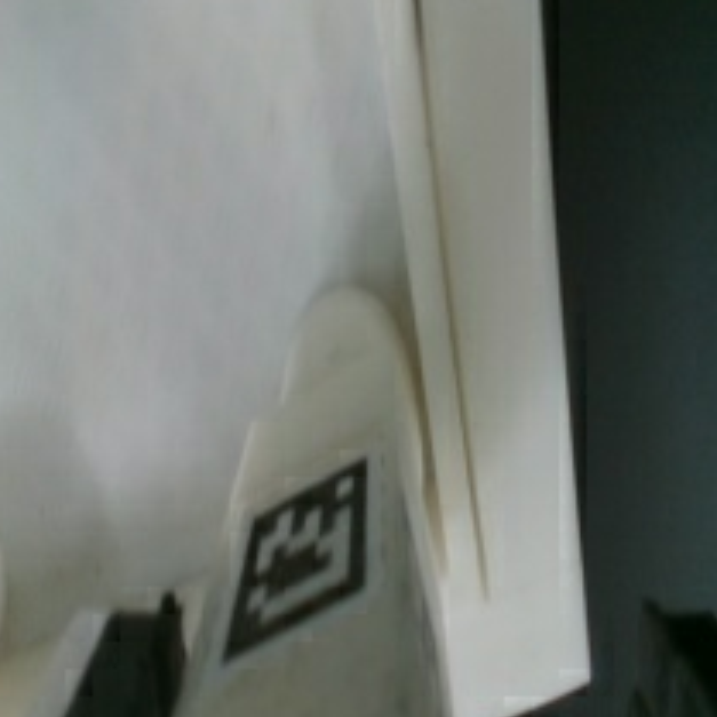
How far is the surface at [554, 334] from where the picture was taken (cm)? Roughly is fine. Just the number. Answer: 11
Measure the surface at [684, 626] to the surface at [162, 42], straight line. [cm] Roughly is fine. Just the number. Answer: 12
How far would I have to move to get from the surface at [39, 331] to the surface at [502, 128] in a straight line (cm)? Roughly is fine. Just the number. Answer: 12
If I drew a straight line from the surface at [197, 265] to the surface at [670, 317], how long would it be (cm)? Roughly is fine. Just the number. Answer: 12
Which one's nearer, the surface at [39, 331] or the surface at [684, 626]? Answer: surface at [684, 626]
